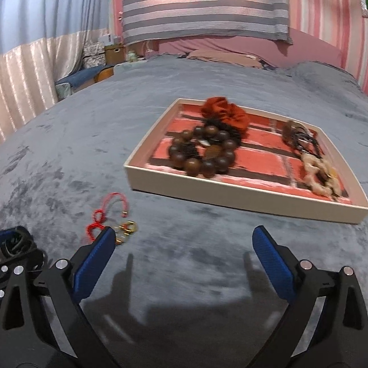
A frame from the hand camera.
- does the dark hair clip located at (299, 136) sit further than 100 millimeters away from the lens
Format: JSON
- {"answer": true}
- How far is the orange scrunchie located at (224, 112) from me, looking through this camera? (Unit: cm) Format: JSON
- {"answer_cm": 28.7}
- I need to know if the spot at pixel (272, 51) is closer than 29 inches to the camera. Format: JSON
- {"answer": false}
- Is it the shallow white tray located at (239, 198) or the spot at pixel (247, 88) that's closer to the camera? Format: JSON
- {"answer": "shallow white tray located at (239, 198)"}
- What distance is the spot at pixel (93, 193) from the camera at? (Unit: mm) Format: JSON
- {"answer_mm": 194}
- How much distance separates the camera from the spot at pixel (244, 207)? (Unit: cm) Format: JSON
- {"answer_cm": 17.6}
